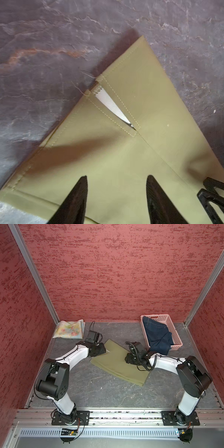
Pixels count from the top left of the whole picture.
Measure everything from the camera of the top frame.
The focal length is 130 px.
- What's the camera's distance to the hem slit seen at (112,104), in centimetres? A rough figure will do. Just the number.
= 17
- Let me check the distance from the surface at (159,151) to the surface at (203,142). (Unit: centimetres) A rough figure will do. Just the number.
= 10
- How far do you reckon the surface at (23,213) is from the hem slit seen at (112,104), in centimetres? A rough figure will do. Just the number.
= 15
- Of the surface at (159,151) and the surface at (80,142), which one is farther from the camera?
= surface at (159,151)
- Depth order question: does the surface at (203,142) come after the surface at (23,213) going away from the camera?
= yes
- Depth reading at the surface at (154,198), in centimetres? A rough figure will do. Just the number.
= 7
